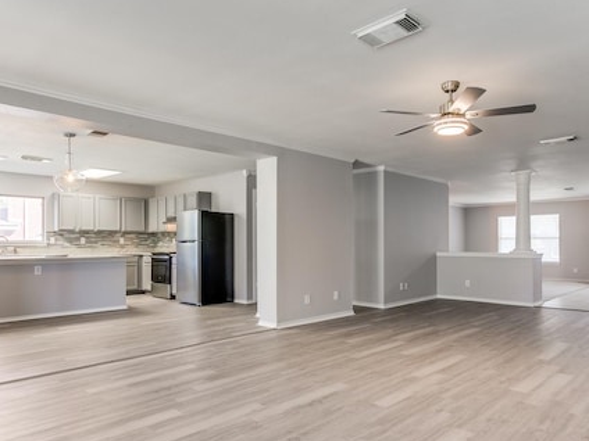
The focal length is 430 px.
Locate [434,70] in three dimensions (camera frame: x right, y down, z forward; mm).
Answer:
(1062, -1135, 3247)

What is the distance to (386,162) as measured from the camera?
7084mm

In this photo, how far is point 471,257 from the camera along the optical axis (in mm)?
8067

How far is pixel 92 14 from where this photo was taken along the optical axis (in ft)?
8.64

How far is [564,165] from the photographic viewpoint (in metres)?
6.89

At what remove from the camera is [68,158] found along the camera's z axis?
6479 mm

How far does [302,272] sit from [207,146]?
81.5 inches

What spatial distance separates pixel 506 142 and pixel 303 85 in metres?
3.20

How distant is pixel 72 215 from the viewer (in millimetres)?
9160

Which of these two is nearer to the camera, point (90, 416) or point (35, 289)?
point (90, 416)

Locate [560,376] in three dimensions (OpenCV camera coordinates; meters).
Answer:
(2.22, 1.30, 3.37)

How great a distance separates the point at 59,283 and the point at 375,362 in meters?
5.22

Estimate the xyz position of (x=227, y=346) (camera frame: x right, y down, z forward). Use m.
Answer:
(-0.72, 1.38, 4.67)

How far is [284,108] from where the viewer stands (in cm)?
430

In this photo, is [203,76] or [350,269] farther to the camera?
[350,269]

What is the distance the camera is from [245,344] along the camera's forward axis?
4.71 meters

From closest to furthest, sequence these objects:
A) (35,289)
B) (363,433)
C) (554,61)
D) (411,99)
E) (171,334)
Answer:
(363,433)
(554,61)
(411,99)
(171,334)
(35,289)

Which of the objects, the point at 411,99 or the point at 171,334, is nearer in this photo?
the point at 411,99

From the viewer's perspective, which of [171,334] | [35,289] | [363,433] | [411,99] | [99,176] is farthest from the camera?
[99,176]

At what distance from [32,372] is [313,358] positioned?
245 centimetres

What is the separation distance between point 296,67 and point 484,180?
6.82 metres

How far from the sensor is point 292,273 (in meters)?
5.73

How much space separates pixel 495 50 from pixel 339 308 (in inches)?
169
